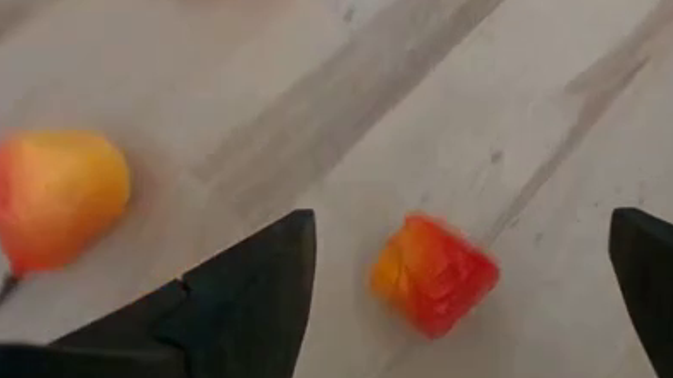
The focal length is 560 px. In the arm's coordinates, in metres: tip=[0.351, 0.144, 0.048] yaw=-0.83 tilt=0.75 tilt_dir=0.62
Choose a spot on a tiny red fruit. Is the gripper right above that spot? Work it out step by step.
Tiny red fruit: at (434, 274)
Going straight down, the gripper lands at: (444, 250)
Offset right in the image ≈ -0.002 m
Offset up in the image ≈ -0.005 m
Image right, in the arm's axes = (cos(yaw), sin(yaw)) = (cos(-0.83), sin(-0.83)) = (0.675, -0.738)
Image up, in the arm's axes = (-sin(yaw), cos(yaw)) = (0.738, 0.675)
Move = offset right × image right + offset up × image up = -0.002 × (0.675, -0.738) + (-0.005) × (0.738, 0.675) = (-0.005, -0.002) m
New position = tip + move = (0.351, 0.144) + (-0.005, -0.002) = (0.346, 0.142) m
Length of the move = √((-0.005)² + (-0.002)²) = 0.005 m
Lined up (within 0.02 m)? 0.005 < 0.02, so yes
